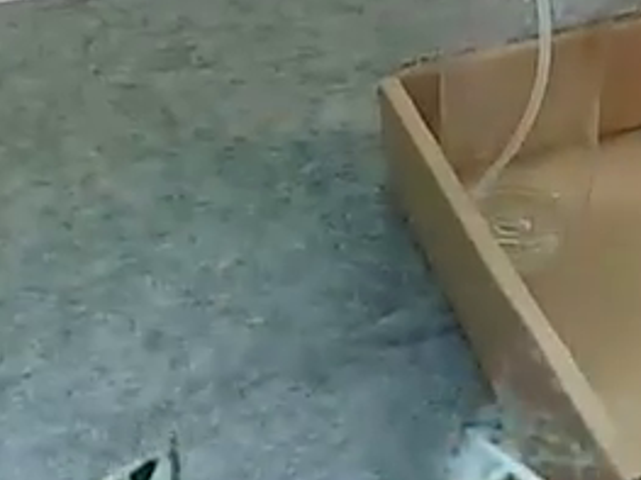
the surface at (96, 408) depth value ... 289 mm
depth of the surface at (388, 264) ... 324 mm
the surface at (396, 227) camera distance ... 336 mm
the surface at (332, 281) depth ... 320 mm
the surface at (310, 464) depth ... 272 mm
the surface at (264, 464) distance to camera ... 273 mm
